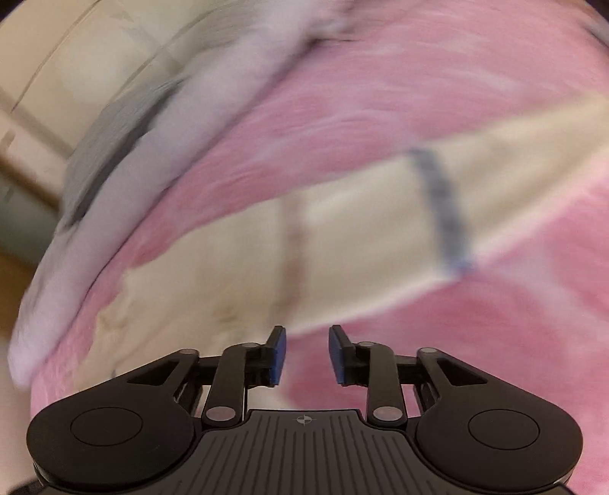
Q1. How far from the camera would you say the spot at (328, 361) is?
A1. About 20.7 cm from the camera.

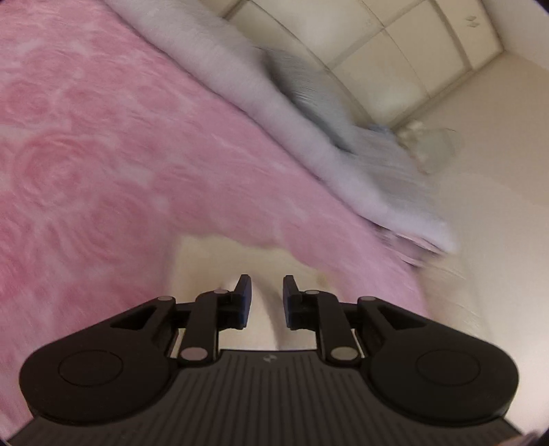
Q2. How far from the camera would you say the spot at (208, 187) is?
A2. About 42.0 cm from the camera.

